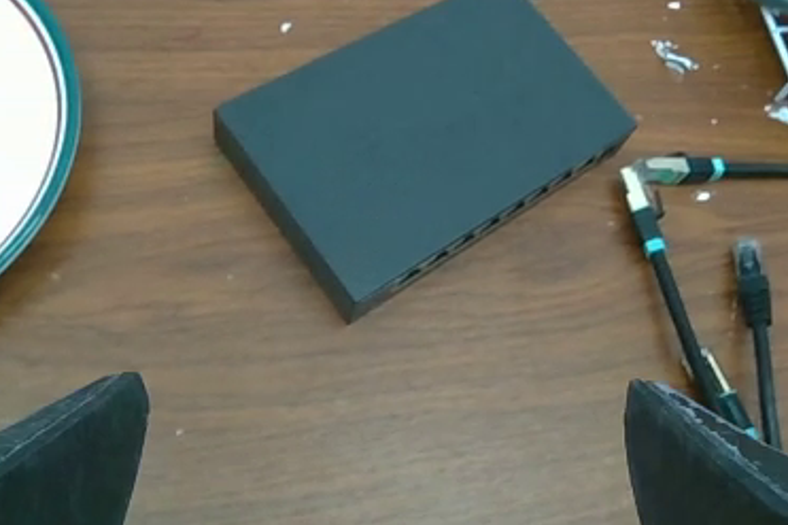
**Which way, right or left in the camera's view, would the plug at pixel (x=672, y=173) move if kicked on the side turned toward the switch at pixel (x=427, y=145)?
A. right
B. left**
A

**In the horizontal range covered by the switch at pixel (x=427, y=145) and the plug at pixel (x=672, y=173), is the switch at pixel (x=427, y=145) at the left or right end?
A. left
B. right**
A

